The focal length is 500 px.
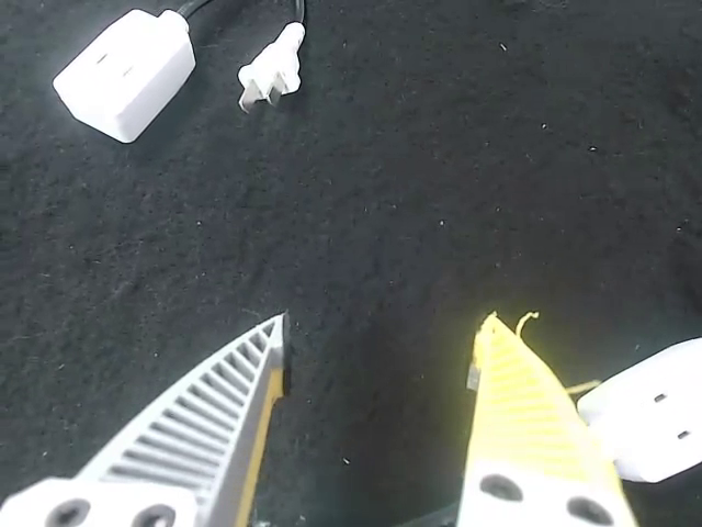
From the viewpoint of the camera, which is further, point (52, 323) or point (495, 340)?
point (52, 323)

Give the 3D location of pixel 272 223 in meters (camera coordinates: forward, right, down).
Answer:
(0.190, -0.025, -0.012)

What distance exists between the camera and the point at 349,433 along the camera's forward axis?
6.34 inches

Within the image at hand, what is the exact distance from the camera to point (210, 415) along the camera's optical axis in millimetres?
93

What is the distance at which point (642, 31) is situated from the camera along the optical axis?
9.72 inches

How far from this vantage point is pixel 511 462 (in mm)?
86

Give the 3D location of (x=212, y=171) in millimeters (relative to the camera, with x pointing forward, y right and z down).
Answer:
(197, -49, -33)

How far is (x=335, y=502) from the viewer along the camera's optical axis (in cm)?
15.3

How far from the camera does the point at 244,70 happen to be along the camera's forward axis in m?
0.203

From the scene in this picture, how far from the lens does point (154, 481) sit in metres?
0.078

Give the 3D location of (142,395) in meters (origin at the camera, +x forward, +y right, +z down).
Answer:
(0.161, -0.063, 0.045)

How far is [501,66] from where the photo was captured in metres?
0.231

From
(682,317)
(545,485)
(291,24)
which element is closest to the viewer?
(545,485)

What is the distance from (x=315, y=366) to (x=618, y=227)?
0.132m

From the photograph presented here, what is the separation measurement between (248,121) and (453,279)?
0.106 meters

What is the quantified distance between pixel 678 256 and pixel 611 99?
0.078 metres

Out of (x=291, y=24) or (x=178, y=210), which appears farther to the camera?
(x=291, y=24)

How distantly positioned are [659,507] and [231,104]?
21.2 centimetres

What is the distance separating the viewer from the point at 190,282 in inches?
7.00

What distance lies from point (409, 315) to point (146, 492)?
120 millimetres

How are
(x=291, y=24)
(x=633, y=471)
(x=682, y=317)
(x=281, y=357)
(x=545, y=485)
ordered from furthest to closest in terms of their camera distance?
1. (x=291, y=24)
2. (x=682, y=317)
3. (x=633, y=471)
4. (x=281, y=357)
5. (x=545, y=485)
